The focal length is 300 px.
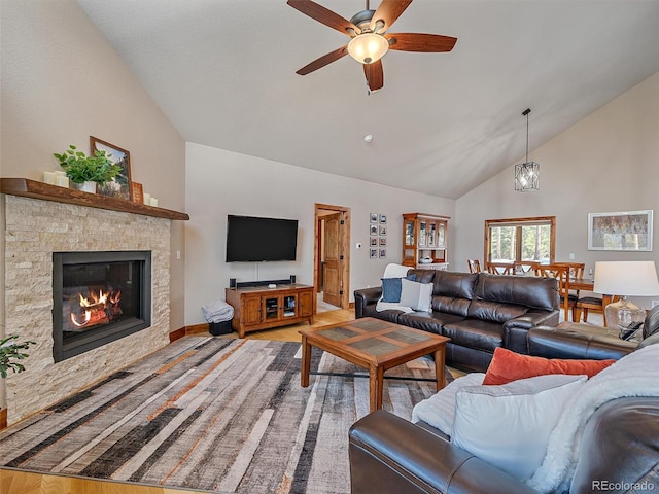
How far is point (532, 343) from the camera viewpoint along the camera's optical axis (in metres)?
2.01

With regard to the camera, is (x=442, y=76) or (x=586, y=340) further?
(x=442, y=76)

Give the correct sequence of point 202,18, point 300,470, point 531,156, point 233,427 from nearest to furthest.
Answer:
point 300,470
point 233,427
point 202,18
point 531,156

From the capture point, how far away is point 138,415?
218 centimetres

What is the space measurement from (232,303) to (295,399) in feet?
7.22

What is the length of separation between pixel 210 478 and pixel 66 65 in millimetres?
3236

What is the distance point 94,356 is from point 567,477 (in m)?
3.30

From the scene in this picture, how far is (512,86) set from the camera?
4.32m

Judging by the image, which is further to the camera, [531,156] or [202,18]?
[531,156]

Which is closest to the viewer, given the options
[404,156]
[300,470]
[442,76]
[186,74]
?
[300,470]

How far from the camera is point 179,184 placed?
4.04 m

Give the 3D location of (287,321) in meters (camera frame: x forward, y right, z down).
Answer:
(4.48, -0.61, 1.10)

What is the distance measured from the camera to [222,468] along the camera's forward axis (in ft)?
5.50

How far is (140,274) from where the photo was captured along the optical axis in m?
3.40

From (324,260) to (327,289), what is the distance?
617 mm

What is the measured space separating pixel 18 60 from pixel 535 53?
5.16 m

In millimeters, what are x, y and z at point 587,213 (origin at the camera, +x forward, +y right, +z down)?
(6121, 5192, -674)

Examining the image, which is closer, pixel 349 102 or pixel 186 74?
pixel 186 74

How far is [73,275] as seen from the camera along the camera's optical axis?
2.66 m

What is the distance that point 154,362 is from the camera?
123 inches

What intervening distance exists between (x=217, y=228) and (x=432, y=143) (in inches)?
152

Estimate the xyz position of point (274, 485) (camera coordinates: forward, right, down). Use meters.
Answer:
(1.57, -0.28, 1.23)

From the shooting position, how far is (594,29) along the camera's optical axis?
12.1 ft
